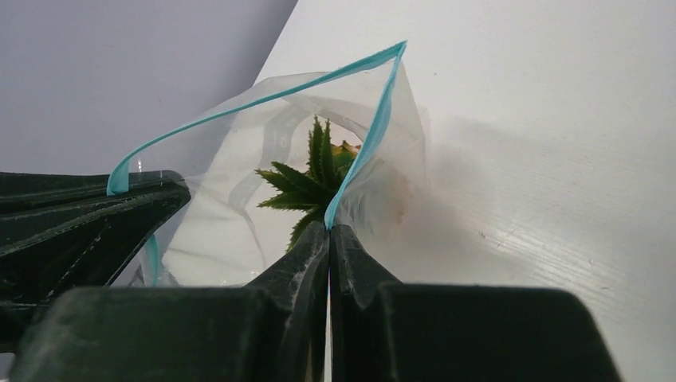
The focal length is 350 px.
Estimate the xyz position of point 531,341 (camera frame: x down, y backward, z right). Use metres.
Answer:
(0.014, -0.031, 0.018)

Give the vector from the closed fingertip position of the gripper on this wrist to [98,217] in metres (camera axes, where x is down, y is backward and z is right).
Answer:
(-0.005, -0.006, -0.105)

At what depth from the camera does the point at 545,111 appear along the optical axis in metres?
0.362

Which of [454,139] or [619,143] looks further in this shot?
[454,139]

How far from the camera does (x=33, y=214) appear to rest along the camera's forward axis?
0.144 metres

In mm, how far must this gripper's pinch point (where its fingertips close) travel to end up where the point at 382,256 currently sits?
273

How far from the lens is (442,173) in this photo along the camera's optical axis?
404mm

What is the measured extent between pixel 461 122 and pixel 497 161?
66 mm

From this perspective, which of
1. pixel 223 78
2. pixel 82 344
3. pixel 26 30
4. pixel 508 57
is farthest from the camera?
pixel 223 78

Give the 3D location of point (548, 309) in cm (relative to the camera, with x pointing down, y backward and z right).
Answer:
(1.2, -3.3, 2.1)

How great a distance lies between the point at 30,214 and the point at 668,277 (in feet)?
1.380

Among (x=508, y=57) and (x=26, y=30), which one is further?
(x=26, y=30)

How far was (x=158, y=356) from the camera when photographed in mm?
30

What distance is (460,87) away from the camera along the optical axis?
0.424 meters

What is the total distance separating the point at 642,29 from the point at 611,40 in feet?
0.077

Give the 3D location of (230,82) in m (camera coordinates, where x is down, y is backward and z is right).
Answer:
(-0.212, -0.678, -0.207)

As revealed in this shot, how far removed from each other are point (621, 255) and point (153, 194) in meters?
0.362

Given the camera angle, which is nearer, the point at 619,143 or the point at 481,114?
the point at 619,143

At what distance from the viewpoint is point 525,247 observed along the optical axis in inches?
13.13

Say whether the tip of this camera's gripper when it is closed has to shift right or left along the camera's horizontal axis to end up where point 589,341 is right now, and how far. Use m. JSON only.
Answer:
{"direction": "right", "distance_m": 0.026}

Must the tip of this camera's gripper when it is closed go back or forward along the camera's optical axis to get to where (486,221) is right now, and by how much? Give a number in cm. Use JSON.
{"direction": "forward", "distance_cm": 21.2}

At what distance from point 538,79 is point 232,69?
529mm

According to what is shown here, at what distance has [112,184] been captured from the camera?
0.529 feet

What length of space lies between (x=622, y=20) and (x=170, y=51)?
2.060ft

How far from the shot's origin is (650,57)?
0.324m

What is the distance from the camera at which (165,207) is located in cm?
17.5

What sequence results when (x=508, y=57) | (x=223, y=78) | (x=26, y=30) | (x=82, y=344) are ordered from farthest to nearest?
(x=223, y=78) > (x=26, y=30) > (x=508, y=57) > (x=82, y=344)
